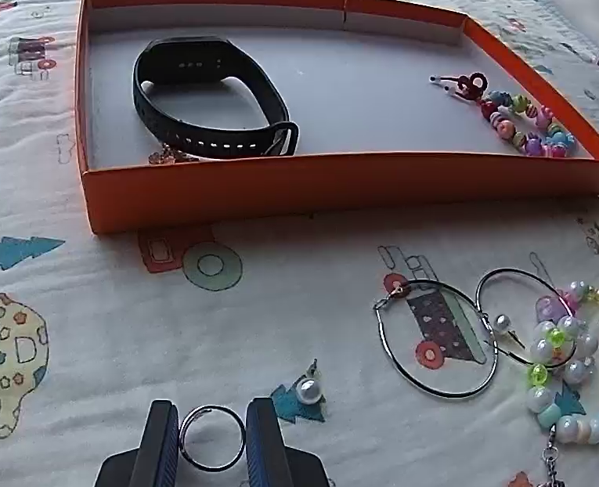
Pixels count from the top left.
Of pixel [420, 239] and pixel [240, 438], the more distant from the viewpoint is pixel [420, 239].
Between pixel [561, 290] and pixel [420, 380], the one lying at greater depth is pixel [561, 290].
Straight-line distance, pixel [420, 380] to pixel [420, 239]: 7 cm.
Pixel [493, 182] lies at roughly 22 cm from the camera.
The z-distance from the camera to pixel [553, 102] is 30 cm.
Seen from the camera, pixel [218, 355] lies at a depth of 14 cm.
